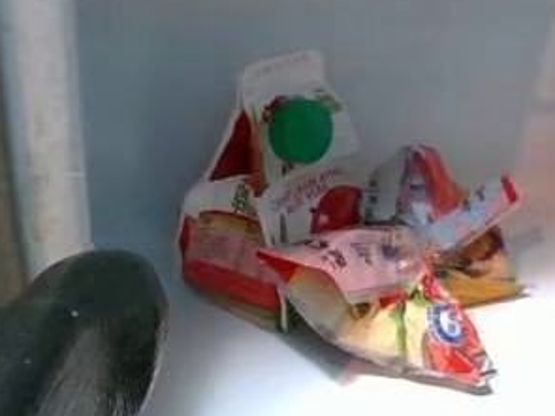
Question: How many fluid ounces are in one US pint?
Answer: There are 16 US fluid ounces in one US pint.

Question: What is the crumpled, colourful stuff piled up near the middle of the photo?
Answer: It looks like a pile of crumpled food packaging.

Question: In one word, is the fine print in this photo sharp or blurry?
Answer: Blurry

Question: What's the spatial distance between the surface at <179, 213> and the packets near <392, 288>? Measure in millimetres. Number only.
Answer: 121

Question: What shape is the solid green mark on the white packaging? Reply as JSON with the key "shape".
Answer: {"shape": "circle"}

